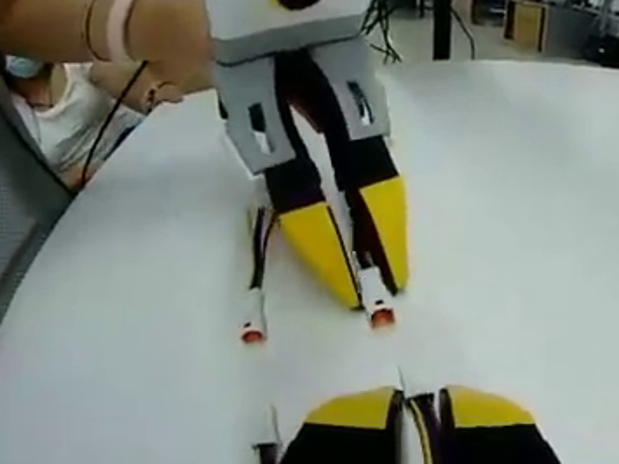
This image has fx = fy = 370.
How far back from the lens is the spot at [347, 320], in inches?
6.2 inches

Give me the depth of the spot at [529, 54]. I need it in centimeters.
351.6 centimeters

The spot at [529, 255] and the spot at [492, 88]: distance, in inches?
12.4 inches

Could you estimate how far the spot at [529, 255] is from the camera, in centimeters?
16.5 centimeters

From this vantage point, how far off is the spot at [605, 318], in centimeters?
12.3 centimeters

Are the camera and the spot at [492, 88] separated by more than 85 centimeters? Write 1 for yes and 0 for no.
0

